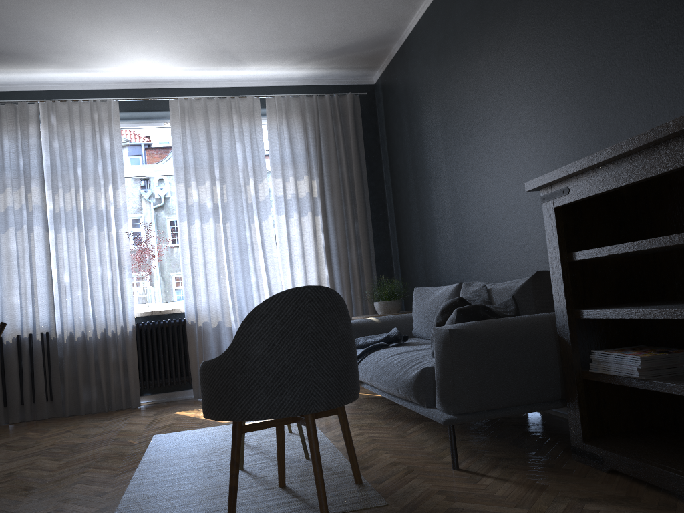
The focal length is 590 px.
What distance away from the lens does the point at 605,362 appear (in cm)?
224

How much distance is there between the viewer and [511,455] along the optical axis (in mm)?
2593

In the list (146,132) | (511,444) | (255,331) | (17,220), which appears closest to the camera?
(255,331)

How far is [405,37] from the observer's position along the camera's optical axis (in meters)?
5.10

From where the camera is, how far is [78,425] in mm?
4560

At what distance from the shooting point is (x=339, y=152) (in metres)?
5.79

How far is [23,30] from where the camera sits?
14.5 ft

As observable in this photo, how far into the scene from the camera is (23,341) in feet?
16.6

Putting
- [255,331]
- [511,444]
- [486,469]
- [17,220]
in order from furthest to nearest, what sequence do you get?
[17,220] > [511,444] > [486,469] > [255,331]

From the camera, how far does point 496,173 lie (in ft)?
12.3

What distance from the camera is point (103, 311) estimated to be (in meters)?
5.22

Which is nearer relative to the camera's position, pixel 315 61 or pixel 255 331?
pixel 255 331

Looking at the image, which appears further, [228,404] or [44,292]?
[44,292]

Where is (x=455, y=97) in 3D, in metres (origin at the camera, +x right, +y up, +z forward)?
(0.81, 1.21, 4.25)

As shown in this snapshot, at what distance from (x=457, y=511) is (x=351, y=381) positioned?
0.59m

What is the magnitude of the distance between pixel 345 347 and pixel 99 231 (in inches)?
147

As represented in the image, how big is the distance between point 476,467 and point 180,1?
3.68 meters

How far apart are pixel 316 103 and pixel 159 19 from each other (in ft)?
5.66

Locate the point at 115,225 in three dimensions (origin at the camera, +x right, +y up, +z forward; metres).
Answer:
(-2.01, 0.36, 5.26)

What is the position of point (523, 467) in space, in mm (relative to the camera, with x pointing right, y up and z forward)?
(735, -818, 2399)

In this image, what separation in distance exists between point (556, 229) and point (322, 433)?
1772 millimetres

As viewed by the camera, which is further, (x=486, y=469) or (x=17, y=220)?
(x=17, y=220)

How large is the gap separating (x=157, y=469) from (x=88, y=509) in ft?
1.74
